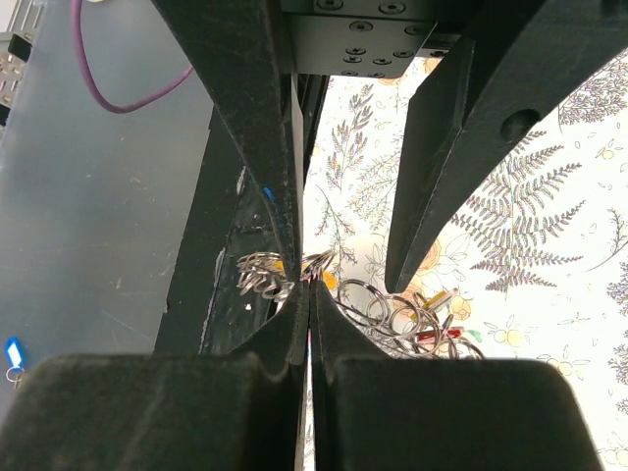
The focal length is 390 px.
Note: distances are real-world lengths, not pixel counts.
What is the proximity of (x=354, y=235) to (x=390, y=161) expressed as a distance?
0.243ft

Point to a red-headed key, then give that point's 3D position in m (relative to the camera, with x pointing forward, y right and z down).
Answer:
(430,336), at (0.306, 0.092, 0.076)

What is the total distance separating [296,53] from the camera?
0.12 metres

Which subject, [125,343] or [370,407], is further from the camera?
[125,343]

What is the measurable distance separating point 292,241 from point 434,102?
2.35 inches

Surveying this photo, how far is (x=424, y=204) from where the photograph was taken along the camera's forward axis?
110mm

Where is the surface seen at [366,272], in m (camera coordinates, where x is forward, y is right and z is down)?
(0.335, 0.045, 0.028)

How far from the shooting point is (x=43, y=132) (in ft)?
1.77

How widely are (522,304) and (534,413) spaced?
29.5cm

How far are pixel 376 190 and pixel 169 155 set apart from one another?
24.9 cm

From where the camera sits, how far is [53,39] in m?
0.58

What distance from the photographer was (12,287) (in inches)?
19.42

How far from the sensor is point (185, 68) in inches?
18.31

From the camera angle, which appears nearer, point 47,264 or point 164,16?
point 164,16

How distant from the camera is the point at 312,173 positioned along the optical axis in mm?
373

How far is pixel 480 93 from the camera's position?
80mm

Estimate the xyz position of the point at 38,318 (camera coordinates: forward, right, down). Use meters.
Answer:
(0.463, -0.335, 0.096)

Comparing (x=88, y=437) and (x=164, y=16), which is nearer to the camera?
(x=88, y=437)
